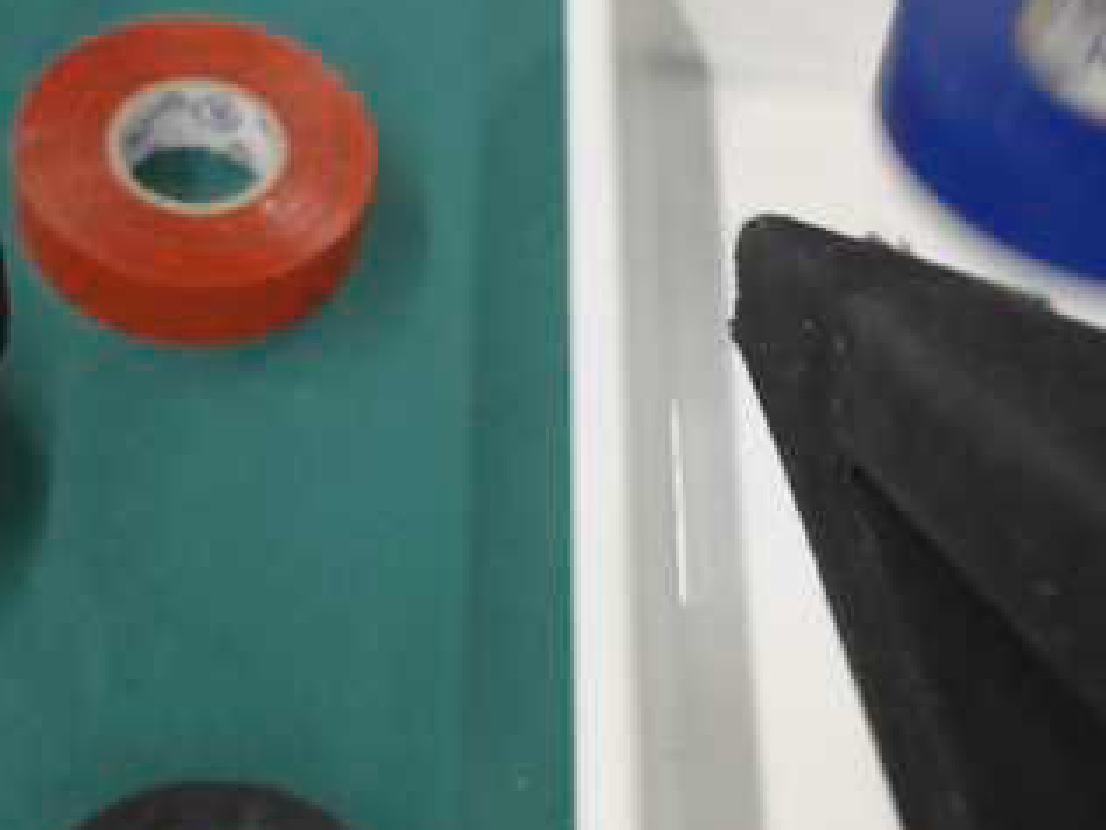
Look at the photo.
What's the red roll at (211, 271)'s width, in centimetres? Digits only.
7.0
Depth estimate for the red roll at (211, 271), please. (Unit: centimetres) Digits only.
43.5
